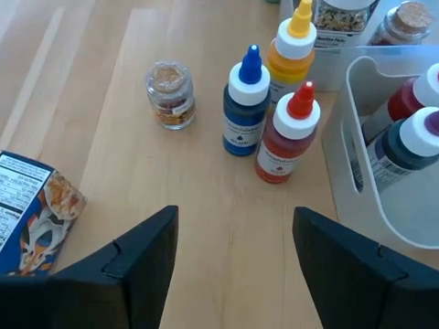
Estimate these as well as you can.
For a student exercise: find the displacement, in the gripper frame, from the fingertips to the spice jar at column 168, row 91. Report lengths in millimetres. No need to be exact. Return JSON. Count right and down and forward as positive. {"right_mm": -42, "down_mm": -31, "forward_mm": 151}
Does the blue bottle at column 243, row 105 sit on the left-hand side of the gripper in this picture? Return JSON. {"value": false}
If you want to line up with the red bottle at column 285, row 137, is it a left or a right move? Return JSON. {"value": "right"}
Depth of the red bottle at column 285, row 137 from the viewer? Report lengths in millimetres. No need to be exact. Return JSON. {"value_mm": 193}
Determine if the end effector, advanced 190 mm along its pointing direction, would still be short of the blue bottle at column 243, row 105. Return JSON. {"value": false}
